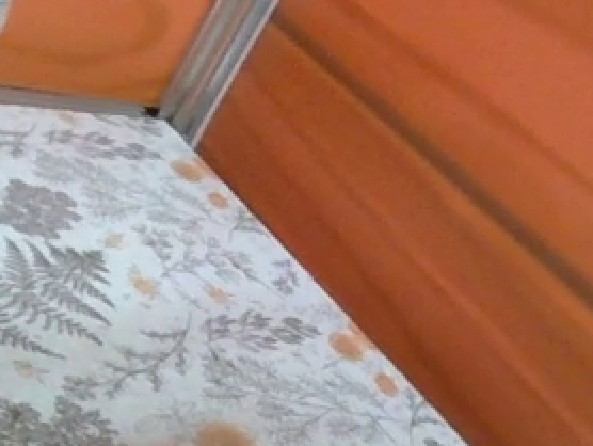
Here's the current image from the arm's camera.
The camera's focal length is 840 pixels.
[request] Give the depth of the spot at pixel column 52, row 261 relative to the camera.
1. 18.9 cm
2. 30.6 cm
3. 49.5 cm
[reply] 3
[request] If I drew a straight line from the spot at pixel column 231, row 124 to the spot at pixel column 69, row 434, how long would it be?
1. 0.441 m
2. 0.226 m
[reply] 1
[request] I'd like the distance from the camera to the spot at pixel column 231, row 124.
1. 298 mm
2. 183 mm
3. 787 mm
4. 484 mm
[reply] 3
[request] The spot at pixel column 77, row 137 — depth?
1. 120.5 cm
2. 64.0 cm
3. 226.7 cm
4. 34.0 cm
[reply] 2
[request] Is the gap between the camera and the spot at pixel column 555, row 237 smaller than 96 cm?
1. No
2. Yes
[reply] 2
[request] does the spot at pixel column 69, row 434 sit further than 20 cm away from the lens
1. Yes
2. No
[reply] 1
